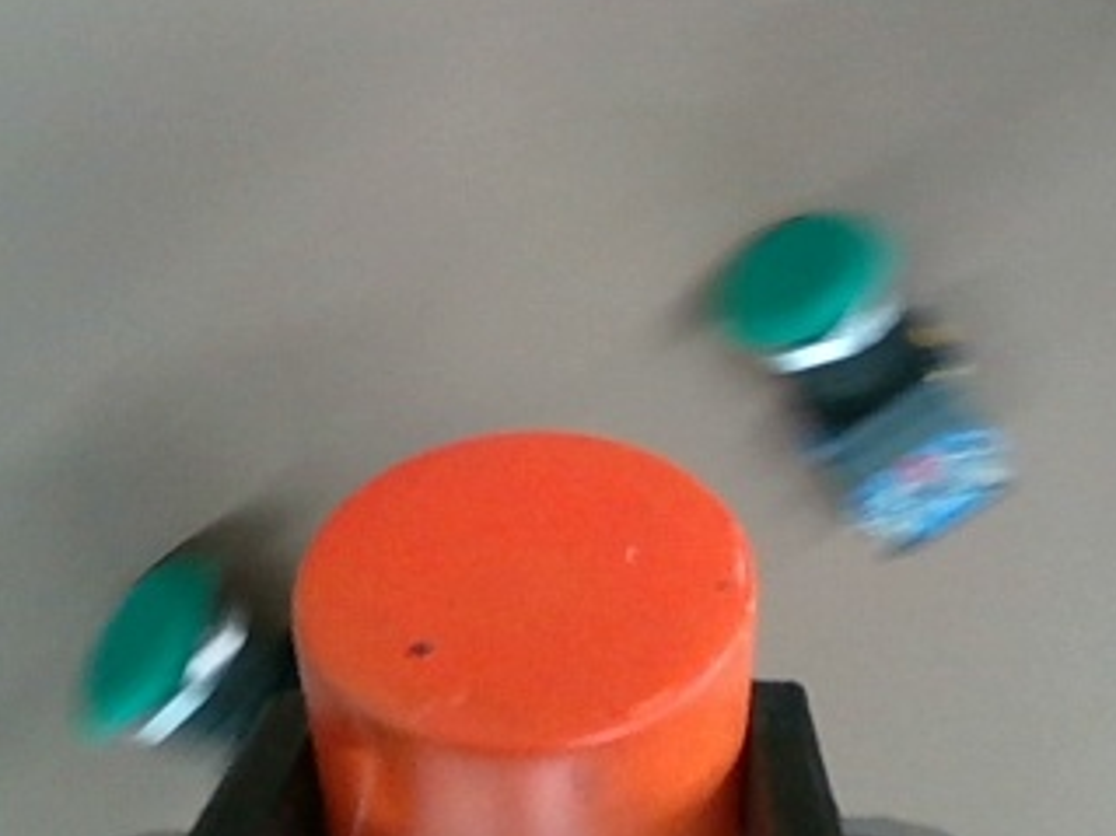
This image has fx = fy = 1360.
> If every pixel's x is replaced by the image width minus x, which side of the green button located at [809, 267] does the orange cylinder located at [523, 613] land on, right or left?
right
> If I tell someone to run a cable straight from the camera to one object, which needs less cable, the green button located at [809, 267] or the orange cylinder located at [523, 613]?
the orange cylinder
> Does the orange cylinder located at [523, 613] fail to be farther from the lens than the green button located at [809, 267]?
yes
